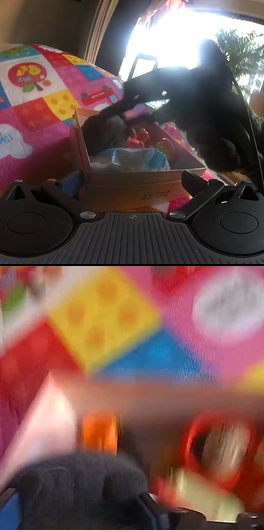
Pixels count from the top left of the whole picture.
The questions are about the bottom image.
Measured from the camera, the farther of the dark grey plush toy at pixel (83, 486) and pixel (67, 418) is pixel (67, 418).
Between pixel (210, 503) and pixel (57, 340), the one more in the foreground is pixel (210, 503).
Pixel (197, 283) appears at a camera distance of 0.316 meters.
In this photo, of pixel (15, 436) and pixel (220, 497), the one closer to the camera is pixel (220, 497).
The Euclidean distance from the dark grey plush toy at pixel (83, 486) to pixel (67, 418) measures 0.102 meters.
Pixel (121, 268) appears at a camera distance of 0.335 meters.
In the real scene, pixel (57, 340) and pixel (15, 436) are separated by 0.116 meters, point to point.
